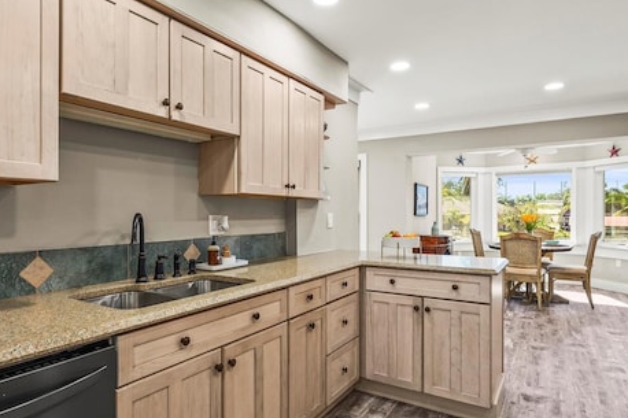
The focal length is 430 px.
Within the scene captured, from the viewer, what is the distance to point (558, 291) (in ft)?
22.8

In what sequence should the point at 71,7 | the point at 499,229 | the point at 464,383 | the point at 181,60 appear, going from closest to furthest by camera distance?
the point at 71,7 < the point at 181,60 < the point at 464,383 < the point at 499,229

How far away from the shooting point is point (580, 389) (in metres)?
3.20

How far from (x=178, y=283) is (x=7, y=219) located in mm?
800

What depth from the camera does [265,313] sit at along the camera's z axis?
205 cm

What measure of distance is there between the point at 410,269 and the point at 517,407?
115 cm

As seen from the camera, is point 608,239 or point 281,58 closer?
point 281,58

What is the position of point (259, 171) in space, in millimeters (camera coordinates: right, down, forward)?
(-334, -226, 2625)

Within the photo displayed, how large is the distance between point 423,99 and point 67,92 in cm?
408

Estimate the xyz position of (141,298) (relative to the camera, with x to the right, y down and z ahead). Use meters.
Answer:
(-0.81, 0.42, 1.99)

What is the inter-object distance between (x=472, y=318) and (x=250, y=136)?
1727 mm

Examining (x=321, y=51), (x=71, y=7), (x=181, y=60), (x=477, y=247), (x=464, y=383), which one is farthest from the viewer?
(x=477, y=247)

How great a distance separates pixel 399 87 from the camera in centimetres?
446

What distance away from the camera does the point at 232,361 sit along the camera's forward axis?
5.99 ft

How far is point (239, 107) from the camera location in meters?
2.42

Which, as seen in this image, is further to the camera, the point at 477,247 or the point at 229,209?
the point at 477,247

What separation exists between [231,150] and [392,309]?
149cm

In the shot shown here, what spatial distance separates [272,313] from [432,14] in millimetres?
2162

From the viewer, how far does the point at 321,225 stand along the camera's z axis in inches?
145

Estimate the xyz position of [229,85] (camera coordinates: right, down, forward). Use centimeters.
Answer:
(-46, -67, 234)

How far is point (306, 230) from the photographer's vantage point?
3.48 metres

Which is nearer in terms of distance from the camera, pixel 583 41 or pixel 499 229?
pixel 583 41

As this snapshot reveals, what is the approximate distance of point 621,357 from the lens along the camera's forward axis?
391 cm
